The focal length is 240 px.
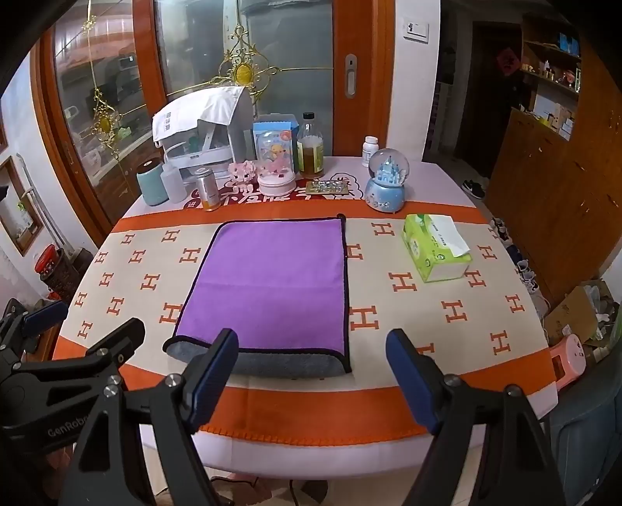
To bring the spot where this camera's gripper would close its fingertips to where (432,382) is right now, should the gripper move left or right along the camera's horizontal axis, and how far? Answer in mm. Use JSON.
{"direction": "right", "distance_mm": 47}

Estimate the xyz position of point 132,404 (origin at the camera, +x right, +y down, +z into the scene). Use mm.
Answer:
(-69, 53, 60)

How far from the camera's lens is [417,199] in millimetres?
608

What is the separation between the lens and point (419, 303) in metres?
0.391

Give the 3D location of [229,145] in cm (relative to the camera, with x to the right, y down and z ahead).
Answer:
(-25.0, -37.0, 62.1)

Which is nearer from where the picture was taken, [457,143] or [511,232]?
[511,232]

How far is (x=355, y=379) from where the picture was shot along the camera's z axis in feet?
1.023

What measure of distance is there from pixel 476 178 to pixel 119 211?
11.830 feet

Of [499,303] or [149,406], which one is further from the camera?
[499,303]

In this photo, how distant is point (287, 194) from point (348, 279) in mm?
320

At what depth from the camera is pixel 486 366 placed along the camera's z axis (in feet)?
0.977

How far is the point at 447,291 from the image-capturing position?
0.404 meters

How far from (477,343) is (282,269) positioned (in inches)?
15.22

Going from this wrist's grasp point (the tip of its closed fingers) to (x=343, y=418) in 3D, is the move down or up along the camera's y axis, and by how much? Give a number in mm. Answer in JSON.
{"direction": "down", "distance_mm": 168}

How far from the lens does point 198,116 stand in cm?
50.5

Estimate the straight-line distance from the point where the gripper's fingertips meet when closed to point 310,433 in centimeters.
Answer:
22.8

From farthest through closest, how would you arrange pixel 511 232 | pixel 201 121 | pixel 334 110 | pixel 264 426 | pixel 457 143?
pixel 457 143, pixel 511 232, pixel 334 110, pixel 201 121, pixel 264 426

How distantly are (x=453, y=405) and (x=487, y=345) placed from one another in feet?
1.237

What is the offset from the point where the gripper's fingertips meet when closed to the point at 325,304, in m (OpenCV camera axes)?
(0.022, 0.025, 0.265)

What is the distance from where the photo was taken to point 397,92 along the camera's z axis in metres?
0.602

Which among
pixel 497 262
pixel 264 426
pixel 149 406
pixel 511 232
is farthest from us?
pixel 511 232

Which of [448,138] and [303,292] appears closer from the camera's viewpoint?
[303,292]

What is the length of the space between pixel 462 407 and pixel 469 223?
62.9 centimetres

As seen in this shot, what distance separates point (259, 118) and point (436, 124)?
3.208 meters

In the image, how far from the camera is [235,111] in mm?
563

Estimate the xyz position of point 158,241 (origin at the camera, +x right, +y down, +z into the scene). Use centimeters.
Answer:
(-39.8, -6.8, 52.0)

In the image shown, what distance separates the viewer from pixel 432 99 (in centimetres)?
60.4
